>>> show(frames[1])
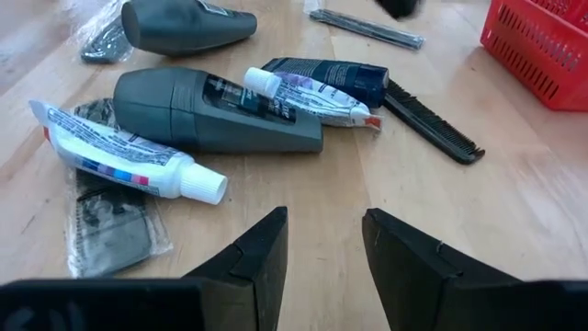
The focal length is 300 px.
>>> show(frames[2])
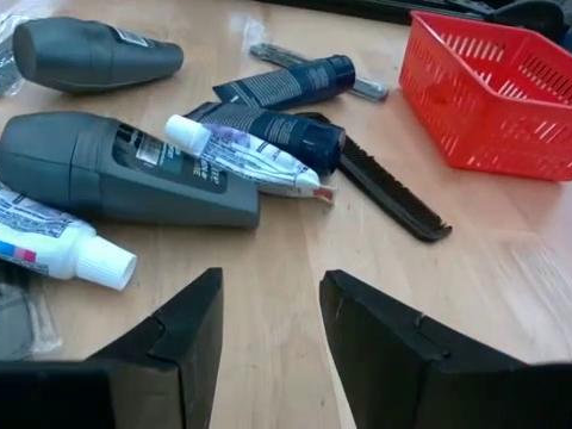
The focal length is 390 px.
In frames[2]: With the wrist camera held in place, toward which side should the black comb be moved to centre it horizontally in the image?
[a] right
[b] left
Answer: b
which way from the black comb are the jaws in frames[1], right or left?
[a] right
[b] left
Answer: b
